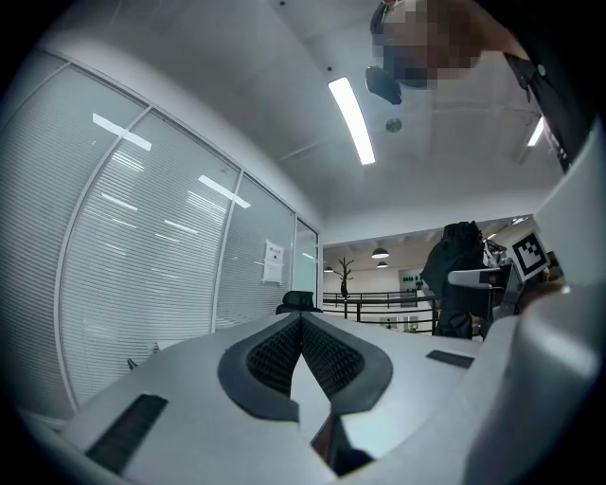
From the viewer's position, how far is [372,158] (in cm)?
157.1

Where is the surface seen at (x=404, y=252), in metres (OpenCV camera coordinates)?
(4.479, 0.424, 5.232)

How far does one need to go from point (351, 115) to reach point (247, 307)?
7.007 feet

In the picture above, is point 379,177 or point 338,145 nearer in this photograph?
point 338,145

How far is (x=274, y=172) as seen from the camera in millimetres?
1800

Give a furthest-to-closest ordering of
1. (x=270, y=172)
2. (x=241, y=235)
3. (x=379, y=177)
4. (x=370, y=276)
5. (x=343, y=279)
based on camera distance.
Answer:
(x=370, y=276)
(x=379, y=177)
(x=343, y=279)
(x=270, y=172)
(x=241, y=235)

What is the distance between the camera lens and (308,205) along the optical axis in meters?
2.554

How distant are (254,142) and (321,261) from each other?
90.81 inches

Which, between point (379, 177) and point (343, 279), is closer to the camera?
point (343, 279)

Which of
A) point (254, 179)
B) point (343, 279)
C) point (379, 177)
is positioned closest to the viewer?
point (254, 179)

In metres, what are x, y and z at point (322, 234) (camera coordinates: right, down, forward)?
(0.500, -0.170, 3.003)

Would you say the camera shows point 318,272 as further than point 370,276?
No

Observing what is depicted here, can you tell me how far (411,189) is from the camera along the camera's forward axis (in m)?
2.265

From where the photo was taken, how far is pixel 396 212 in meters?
2.336

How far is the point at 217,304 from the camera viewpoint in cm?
98.7

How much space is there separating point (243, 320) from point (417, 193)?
3.366 meters

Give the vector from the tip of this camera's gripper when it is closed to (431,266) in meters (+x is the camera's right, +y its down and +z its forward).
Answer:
(0.332, 0.009, 0.177)

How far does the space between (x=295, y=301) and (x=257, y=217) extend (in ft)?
3.122

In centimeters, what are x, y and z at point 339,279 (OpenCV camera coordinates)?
(164.2, 152.0, 555.8)

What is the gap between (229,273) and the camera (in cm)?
113.2

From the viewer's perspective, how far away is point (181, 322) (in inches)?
28.64

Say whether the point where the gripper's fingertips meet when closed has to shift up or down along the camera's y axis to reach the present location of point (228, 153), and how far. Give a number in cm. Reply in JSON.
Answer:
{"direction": "up", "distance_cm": 93.4}

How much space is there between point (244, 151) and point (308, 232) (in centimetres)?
163.1

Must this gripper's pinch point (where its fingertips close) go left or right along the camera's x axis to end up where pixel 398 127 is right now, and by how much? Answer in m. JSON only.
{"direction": "right", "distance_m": 1.056}

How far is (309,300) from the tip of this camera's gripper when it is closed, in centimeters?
121.5

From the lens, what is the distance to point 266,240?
1572mm

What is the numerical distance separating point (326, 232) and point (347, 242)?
0.515 metres
